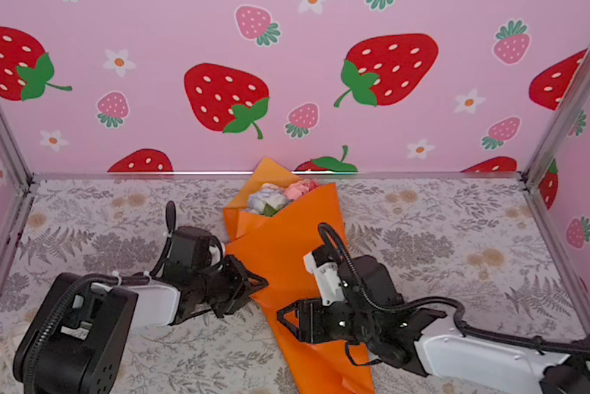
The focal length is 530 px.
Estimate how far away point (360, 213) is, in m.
1.173
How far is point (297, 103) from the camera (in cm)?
114.0
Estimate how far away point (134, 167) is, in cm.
127.5
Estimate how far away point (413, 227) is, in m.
1.149
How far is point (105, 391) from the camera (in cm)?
57.1
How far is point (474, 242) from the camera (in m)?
1.125
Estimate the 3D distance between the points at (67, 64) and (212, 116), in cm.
30.9
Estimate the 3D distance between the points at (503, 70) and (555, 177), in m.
0.295
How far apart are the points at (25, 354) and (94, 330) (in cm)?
7.4
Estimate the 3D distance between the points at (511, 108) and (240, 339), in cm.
75.5
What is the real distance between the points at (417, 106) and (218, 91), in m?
0.423
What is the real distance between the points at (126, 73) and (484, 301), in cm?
83.6
